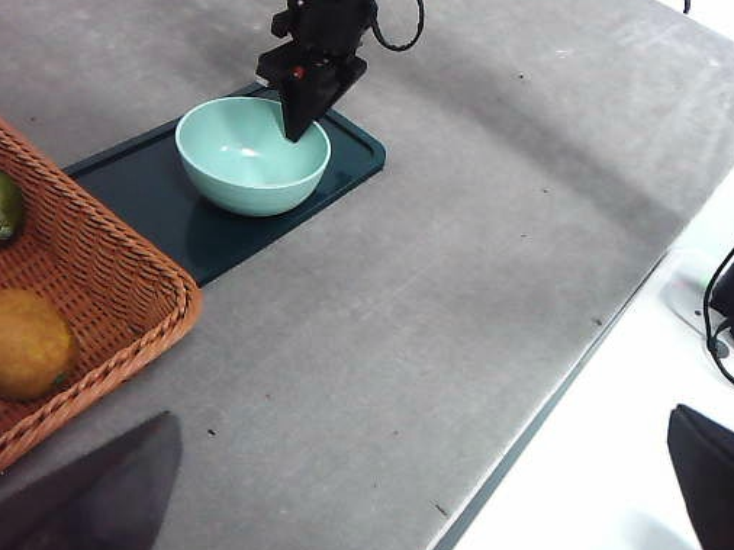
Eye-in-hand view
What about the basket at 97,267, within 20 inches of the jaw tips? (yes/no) yes
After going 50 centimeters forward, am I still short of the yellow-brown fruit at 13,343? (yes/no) no
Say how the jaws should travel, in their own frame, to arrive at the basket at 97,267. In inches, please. left by 9.1 inches, down by 3.5 inches and forward by 12.8 inches
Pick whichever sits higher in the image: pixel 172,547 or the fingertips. the fingertips
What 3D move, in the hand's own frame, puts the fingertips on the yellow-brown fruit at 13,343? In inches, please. left by 9.6 inches, down by 4.2 inches and forward by 9.6 inches
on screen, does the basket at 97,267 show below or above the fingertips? above
